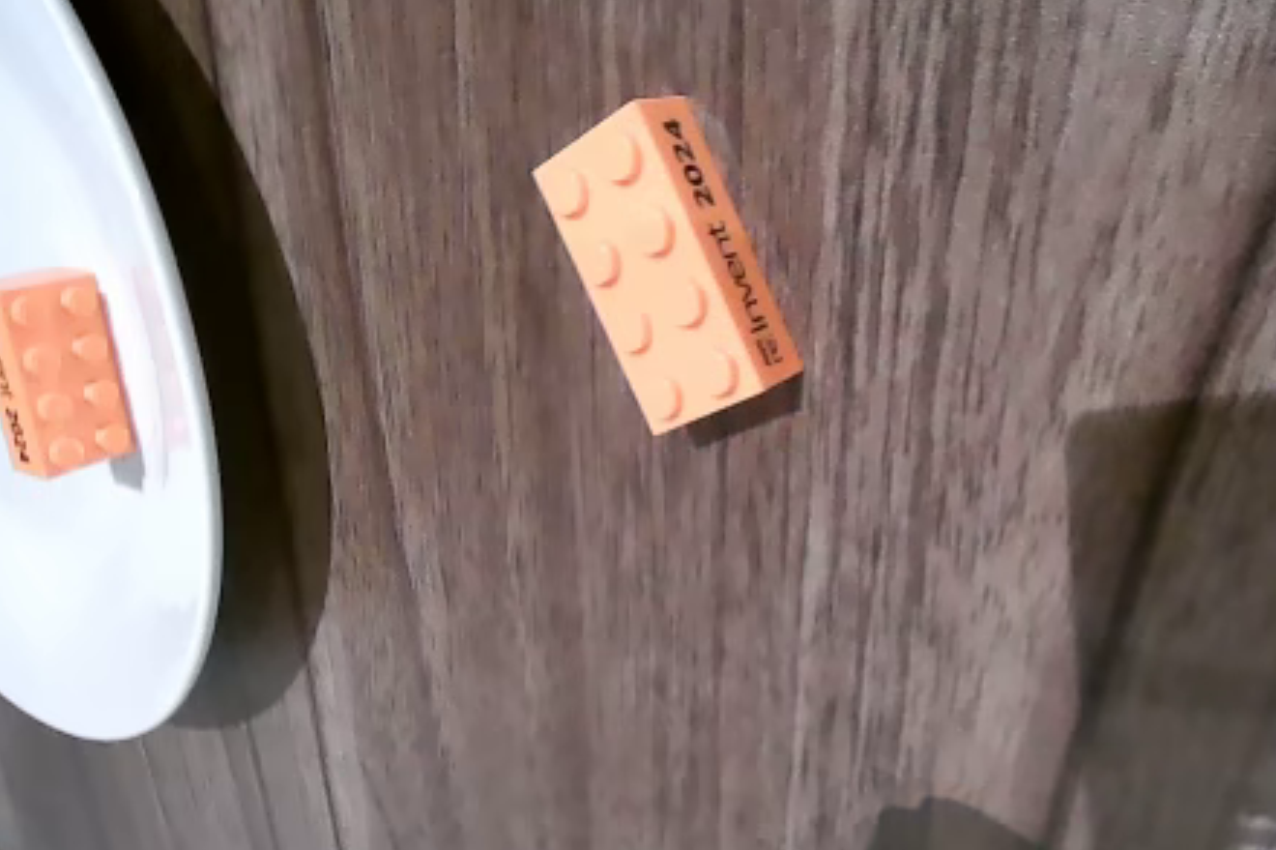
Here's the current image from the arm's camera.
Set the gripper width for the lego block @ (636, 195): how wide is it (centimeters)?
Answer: 2.0 centimeters
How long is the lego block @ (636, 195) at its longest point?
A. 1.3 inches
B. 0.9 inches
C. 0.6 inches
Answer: A
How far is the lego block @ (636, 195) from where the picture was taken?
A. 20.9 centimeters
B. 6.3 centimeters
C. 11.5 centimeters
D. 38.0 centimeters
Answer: C
